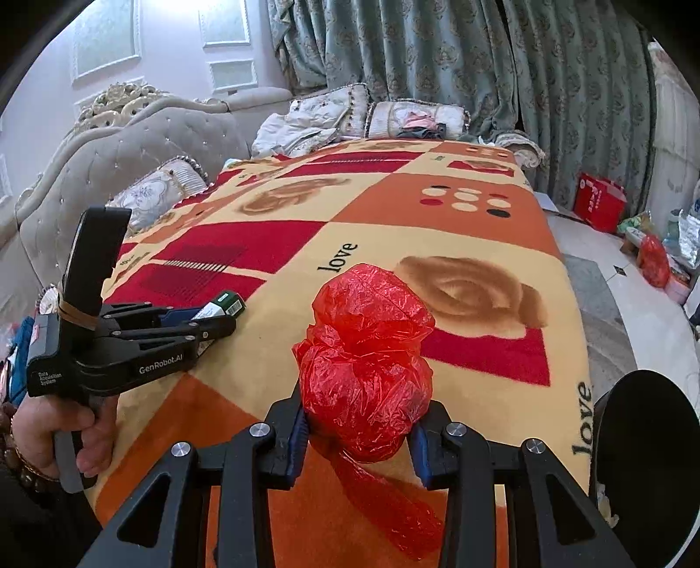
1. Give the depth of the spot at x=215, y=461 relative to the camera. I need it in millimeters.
Approx. 64 mm.
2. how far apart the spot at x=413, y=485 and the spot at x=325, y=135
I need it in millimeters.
Approx. 1830 mm.
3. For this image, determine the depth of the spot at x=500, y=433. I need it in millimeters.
Approx. 128 mm.
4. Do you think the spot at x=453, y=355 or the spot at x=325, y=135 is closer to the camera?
The spot at x=453, y=355.
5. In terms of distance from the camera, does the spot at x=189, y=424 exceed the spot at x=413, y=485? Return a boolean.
True
